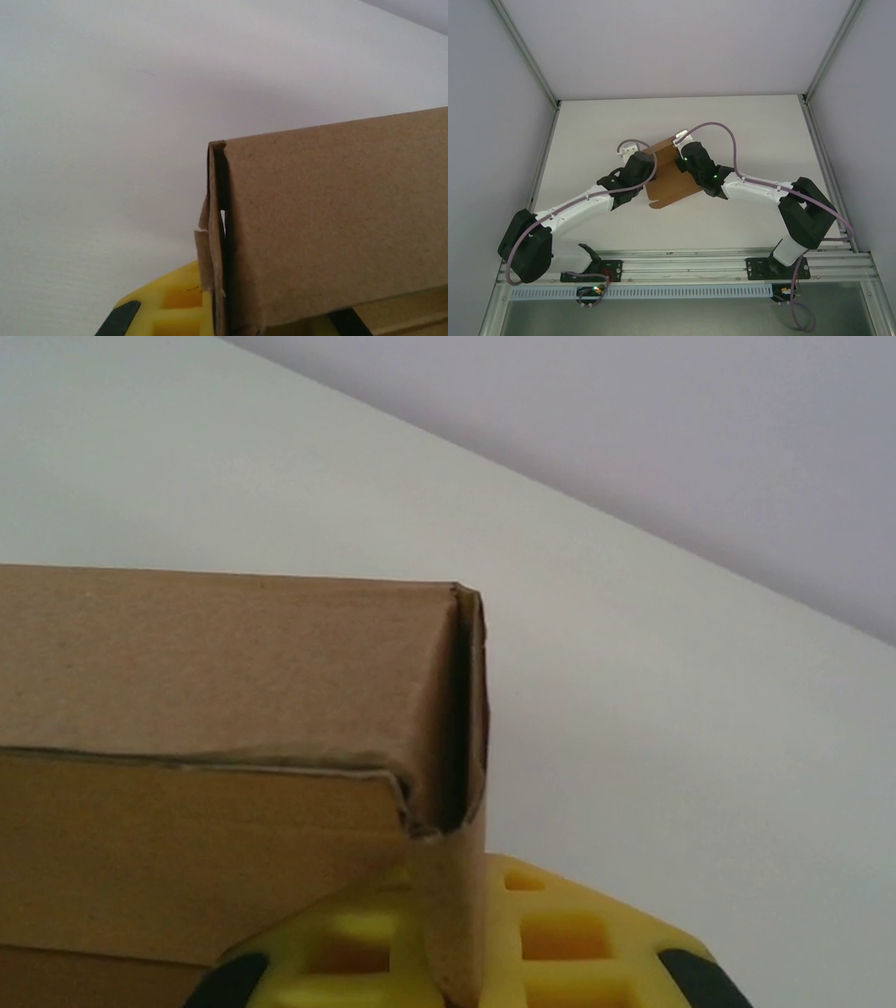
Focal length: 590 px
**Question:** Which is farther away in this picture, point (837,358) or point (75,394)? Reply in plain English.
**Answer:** Point (75,394) lies farther out.

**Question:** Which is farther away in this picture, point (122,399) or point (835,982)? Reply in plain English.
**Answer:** Point (122,399) lies farther out.

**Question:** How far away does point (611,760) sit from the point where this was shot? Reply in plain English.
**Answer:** Roughly 32.2 centimeters from the viewpoint.

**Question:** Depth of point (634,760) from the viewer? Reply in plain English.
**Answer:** Roughly 32.6 centimeters from the viewpoint.

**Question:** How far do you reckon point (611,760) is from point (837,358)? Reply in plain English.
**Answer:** Close to 27.7 centimeters.

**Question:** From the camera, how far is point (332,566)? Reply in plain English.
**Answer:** It's roughly 36.7 centimeters from the lens.

